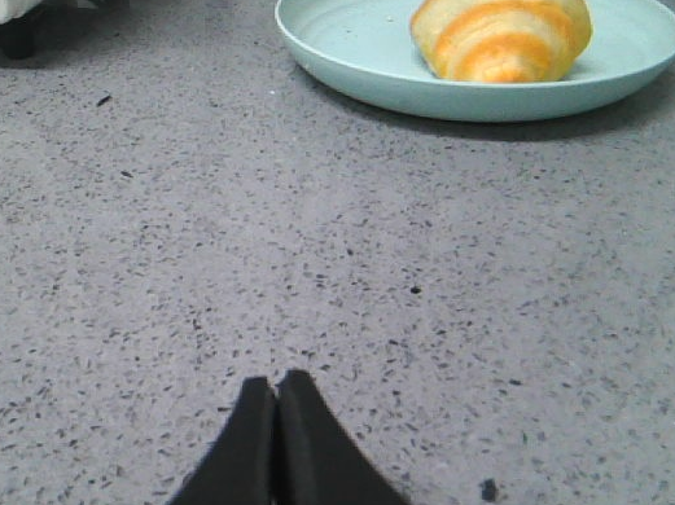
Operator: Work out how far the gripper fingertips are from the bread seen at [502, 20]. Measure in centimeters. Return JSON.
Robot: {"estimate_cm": 23.6}
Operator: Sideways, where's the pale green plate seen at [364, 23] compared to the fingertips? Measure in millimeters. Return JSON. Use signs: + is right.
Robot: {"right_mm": 56}
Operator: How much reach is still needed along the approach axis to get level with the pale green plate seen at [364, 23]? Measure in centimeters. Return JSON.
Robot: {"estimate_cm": 31.2}
